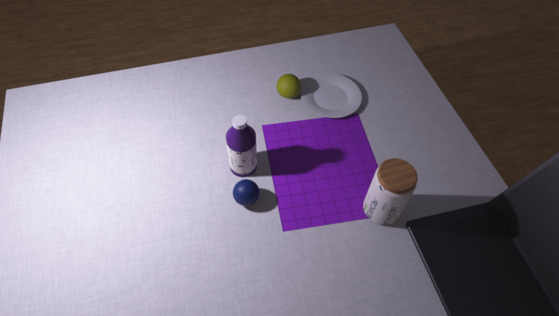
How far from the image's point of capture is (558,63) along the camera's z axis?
224.7 centimetres

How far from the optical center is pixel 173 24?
2.37 m

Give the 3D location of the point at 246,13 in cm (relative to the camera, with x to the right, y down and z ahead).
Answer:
(-19.7, -85.6, 243.5)

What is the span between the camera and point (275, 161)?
101.7cm

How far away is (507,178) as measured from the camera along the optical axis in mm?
1812

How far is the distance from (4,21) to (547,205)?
8.982ft

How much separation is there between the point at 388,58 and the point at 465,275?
67.0 cm

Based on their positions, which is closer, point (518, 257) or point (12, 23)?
point (518, 257)

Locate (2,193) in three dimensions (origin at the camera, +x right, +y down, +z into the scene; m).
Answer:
(-0.640, 0.083, 0.949)

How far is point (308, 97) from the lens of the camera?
44.37 inches

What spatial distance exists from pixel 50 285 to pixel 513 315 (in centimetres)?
92.6

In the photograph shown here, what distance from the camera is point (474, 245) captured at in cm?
88.8

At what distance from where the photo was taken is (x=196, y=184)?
3.199 ft

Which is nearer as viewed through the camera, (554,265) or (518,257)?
(554,265)

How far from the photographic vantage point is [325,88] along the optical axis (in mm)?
1158

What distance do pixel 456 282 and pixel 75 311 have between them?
0.76 m

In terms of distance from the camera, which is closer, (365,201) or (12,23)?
(365,201)

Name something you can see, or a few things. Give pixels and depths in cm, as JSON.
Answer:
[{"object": "plate", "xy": [331, 95], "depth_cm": 114.2}, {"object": "ball", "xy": [289, 85], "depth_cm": 108.7}, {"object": "jar", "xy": [389, 191], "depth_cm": 81.3}, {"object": "bottle", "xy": [242, 147], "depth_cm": 89.1}]
